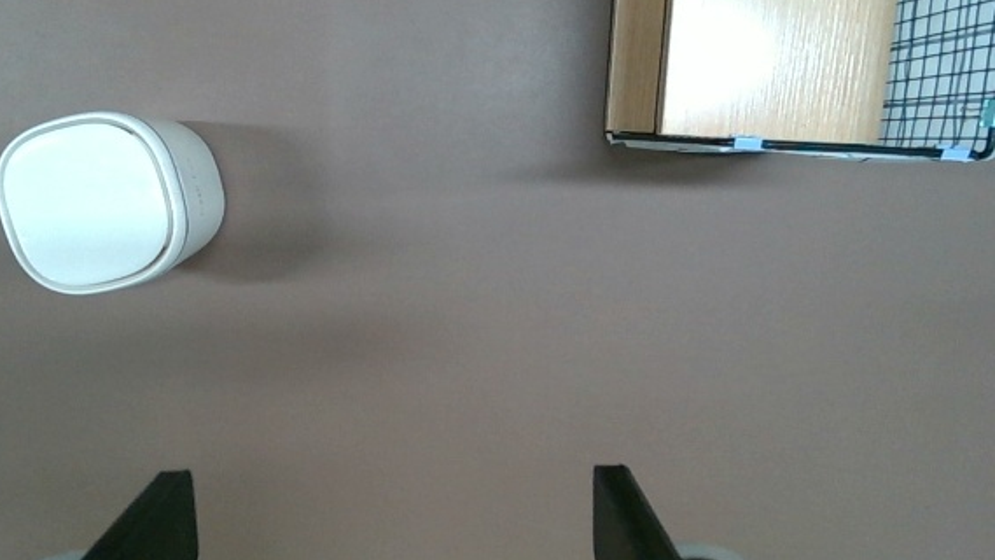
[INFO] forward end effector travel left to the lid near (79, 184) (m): 0.339
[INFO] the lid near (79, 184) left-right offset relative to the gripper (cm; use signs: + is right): -25.7
